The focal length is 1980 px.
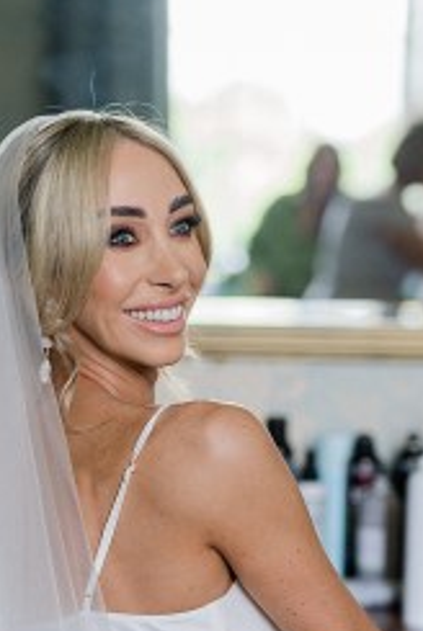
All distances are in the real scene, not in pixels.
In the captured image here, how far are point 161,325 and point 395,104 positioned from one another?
1.02 meters

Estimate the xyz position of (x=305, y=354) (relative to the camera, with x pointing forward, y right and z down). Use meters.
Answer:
(3.02, 0.14, 0.06)

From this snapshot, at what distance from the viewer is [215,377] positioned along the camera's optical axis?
304cm

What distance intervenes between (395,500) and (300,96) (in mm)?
624

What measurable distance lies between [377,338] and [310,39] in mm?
459

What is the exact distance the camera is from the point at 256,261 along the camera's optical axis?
9.90 feet

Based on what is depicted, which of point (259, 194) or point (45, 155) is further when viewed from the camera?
point (259, 194)

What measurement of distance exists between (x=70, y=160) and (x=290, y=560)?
0.47 meters

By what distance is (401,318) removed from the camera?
3.02 meters

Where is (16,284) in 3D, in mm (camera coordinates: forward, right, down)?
(2009, -197, -31)

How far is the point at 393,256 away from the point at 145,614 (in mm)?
1162

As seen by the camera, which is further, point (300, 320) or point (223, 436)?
point (300, 320)

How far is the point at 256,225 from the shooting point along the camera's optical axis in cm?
302

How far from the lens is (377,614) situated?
278 centimetres

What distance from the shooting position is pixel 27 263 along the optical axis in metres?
2.03

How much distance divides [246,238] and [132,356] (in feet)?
3.10

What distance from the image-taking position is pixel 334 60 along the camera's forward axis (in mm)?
3012

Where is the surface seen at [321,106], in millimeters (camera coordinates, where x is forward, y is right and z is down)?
(3013, 164, -312)

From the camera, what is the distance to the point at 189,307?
7.09 ft

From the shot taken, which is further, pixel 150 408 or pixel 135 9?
pixel 135 9

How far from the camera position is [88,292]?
207 cm
